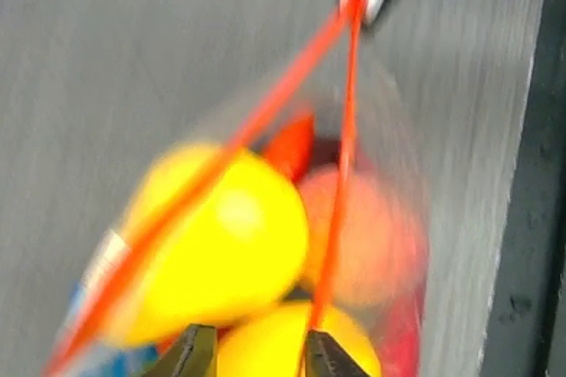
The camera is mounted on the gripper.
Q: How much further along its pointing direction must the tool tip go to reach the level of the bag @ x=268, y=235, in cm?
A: 6 centimeters
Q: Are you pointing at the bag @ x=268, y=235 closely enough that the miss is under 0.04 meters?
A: yes
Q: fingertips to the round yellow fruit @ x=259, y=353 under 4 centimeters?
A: no
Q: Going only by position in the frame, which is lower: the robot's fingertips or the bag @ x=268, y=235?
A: the robot's fingertips
